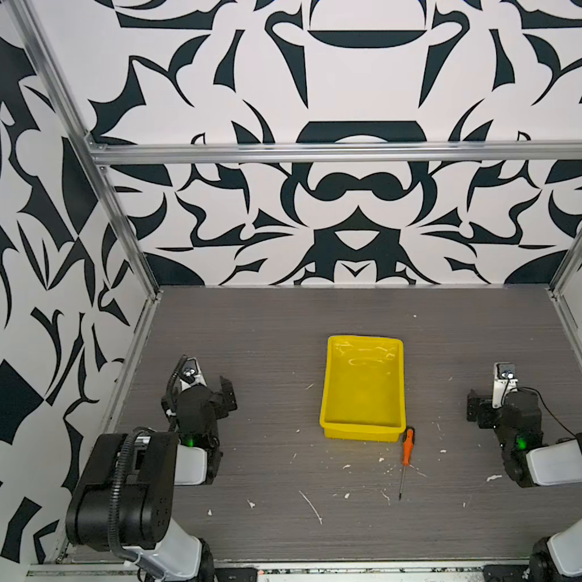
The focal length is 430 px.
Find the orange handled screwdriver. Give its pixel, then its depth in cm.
(409, 433), 92.7 cm
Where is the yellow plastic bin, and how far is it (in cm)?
(363, 396), 101.8 cm
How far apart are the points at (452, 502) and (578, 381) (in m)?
0.47
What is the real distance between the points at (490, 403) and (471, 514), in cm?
22.2
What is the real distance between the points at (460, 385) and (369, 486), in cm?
35.4
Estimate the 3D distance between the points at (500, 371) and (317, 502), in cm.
44.7
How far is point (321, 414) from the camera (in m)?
0.90
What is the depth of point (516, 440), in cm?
74.8
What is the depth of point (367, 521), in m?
0.83
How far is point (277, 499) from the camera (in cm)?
86.1
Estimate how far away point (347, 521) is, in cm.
83.4
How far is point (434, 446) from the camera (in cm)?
92.9
